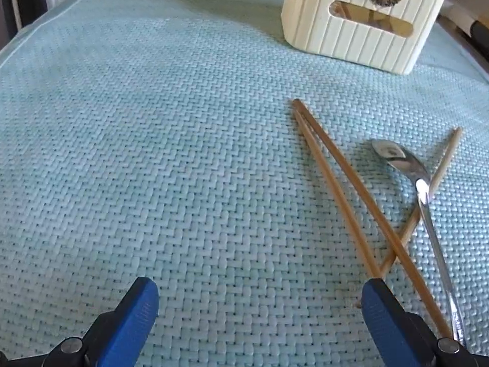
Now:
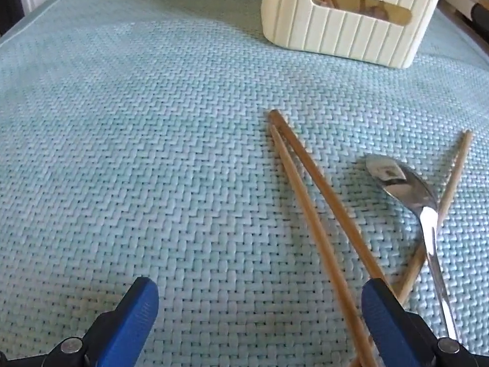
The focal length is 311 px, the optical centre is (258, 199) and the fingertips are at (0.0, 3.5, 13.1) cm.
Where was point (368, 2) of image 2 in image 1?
[376, 15]
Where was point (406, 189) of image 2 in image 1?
[406, 165]
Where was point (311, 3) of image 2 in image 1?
[328, 13]
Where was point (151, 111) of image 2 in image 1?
[193, 92]
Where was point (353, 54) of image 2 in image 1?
[361, 60]
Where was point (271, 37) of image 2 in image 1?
[291, 41]
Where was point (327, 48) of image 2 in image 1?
[339, 53]
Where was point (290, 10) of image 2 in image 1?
[310, 19]
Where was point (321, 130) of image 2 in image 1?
[334, 118]
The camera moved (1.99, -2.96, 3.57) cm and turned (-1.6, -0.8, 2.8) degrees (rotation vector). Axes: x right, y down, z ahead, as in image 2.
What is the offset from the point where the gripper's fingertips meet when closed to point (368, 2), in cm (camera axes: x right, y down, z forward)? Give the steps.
Match in image 1: (376, 15)
Lens distortion: too large to triangulate
Depth by eye ≈ 22.0 cm
Right of the camera ≈ 9.7 cm
Down from the camera ≈ -17.3 cm
From the fingertips = (right, down, depth) - fingertips = (9.7, -17.3, 22.0) - (0.0, 3.5, 13.1) = (9.7, -20.8, 8.9) cm
Between the fingers? no
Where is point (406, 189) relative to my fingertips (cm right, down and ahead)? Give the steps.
Match in image 1: (406, 165)
Lens distortion: too large to triangulate
Depth by eye ≈ 17.1 cm
Right of the camera ≈ 8.9 cm
Down from the camera ≈ -0.6 cm
From the fingertips = (right, down, depth) - fingertips = (8.9, -0.6, 17.1) - (0.0, 3.5, 13.1) = (8.9, -4.1, 4.0) cm
Between the fingers? no
